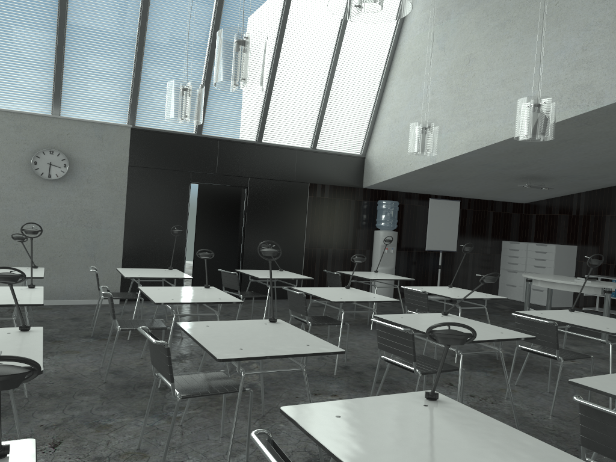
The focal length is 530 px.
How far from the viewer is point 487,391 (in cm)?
445

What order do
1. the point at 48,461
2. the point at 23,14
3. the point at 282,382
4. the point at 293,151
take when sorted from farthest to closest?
1. the point at 293,151
2. the point at 23,14
3. the point at 282,382
4. the point at 48,461

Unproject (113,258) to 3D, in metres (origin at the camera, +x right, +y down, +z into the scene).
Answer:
(-2.74, 0.39, 7.50)

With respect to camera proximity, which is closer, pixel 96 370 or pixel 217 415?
pixel 217 415

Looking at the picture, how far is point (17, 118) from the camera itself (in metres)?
6.91

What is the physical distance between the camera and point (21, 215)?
696cm

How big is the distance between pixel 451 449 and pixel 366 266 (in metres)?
7.98

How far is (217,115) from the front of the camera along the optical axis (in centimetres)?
817

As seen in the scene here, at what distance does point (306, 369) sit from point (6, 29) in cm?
571

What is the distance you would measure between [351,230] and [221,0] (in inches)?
167

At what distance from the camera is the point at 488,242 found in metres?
10.9

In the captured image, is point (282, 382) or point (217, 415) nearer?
point (217, 415)

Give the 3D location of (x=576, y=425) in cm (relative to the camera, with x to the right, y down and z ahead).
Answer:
(191, 138, 379)

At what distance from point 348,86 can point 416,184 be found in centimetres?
203

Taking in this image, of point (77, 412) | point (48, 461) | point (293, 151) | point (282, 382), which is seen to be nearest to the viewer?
point (48, 461)

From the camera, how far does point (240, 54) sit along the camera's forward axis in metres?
3.64

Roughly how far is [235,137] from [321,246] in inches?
92.5

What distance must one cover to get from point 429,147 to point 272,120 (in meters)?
3.07

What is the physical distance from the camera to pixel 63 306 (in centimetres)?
714

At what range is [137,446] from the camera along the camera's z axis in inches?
118

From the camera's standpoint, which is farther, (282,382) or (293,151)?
(293,151)

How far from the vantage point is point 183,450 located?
9.92 ft

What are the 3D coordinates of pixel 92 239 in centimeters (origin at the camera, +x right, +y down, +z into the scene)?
(-297, 11, 736)
